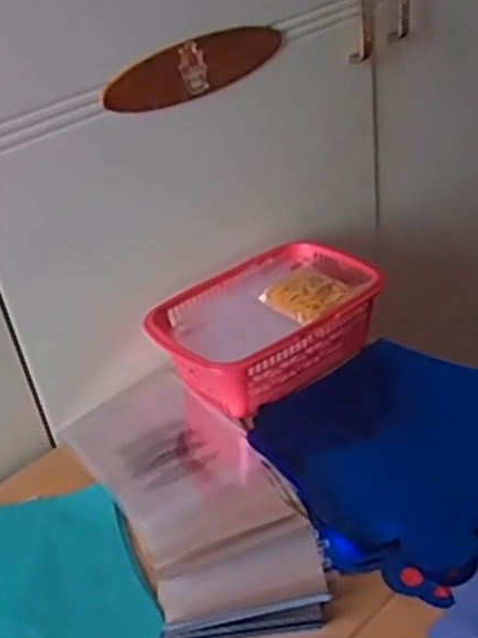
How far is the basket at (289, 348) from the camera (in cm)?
76.2
